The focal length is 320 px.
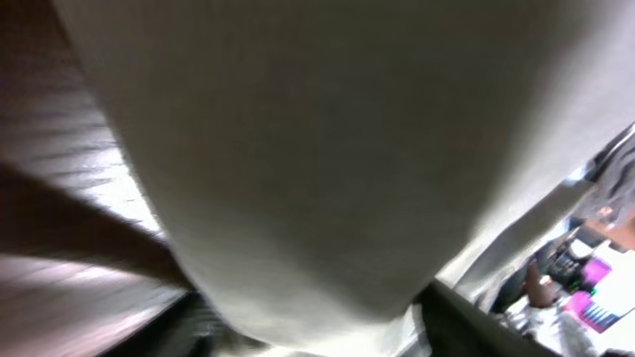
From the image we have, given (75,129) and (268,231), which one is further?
(268,231)

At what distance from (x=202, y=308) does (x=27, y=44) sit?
0.068 meters

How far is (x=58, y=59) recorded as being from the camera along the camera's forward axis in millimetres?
45

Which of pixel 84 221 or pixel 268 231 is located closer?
pixel 84 221

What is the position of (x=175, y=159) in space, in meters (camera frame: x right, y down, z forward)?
(-0.030, -0.004, 0.067)

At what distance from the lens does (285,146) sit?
75 mm

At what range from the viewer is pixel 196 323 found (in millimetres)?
81

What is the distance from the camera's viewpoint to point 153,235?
2.87 inches

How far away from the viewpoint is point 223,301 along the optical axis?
9.9 cm

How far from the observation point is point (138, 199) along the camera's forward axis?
66mm

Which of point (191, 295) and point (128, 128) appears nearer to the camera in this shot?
point (128, 128)

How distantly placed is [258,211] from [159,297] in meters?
0.037

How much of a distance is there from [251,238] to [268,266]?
0.012m

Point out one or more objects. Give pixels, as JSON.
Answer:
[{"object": "pale cloth", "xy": [317, 149]}]

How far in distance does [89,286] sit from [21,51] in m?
0.050

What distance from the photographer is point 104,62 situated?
1.97 inches

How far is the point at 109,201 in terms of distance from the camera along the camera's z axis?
2.43 inches

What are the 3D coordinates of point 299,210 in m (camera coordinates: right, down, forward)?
(-0.005, 0.008, 0.085)
